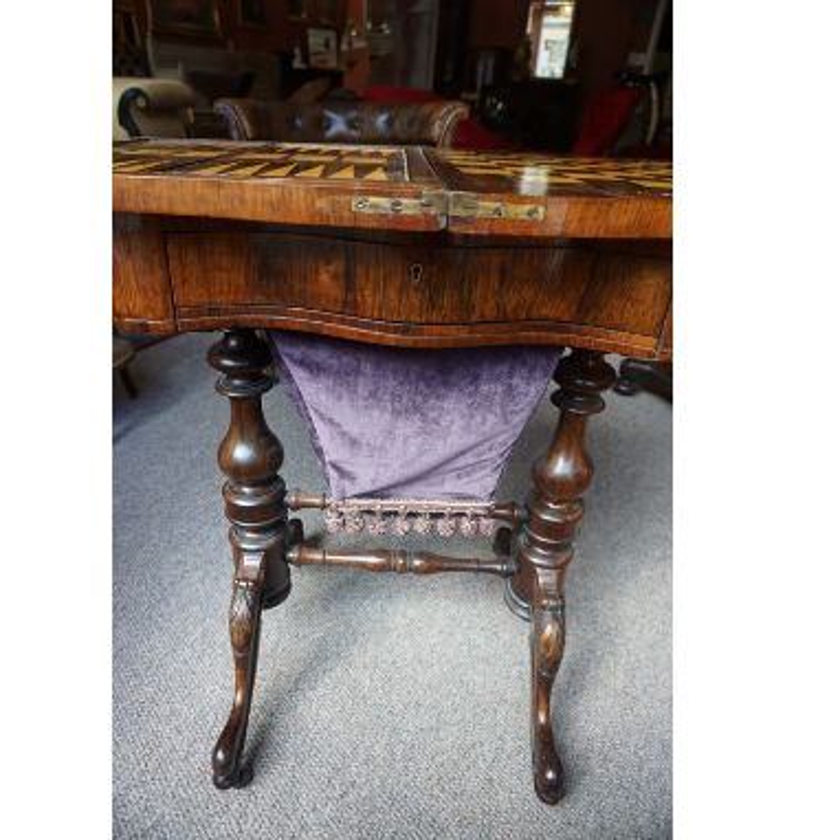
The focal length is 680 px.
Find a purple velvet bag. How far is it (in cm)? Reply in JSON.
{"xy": [412, 414], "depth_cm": 88.5}
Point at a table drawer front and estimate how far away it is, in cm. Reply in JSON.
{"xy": [418, 280], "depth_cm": 64.4}
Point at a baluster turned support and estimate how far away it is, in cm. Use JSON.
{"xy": [555, 548], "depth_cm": 100.1}
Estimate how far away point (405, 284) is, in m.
0.647
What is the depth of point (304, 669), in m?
1.175
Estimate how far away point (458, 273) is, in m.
0.646
